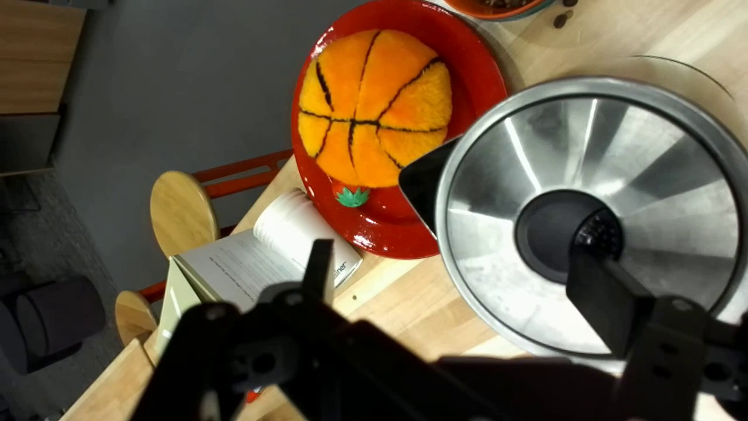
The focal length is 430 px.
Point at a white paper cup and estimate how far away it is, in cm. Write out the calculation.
Position in the image: (292, 224)
Edges: (288, 258), (327, 224)
Apparent span = √((327 − 288)² + (258 − 224)²) = 52 px
Actual span ≈ 5.9 cm
Depth = focal length × actual span / apparent span = 430 × 5.9 / 52 = 48.8 cm
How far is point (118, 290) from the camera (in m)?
3.396
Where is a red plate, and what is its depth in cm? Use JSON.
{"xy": [380, 225], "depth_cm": 47.8}
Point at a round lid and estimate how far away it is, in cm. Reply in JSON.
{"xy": [570, 154], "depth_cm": 16.7}
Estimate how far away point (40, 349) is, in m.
3.371
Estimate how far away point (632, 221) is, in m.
0.156
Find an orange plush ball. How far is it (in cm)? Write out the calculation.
Position in the image: (375, 98)
Edges: (374, 30), (374, 187)
Apparent span = 187 − 30 = 157 px
Actual span ≈ 13.4 cm
Depth = focal length × actual span / apparent span = 430 × 13.4 / 157 = 36.7 cm
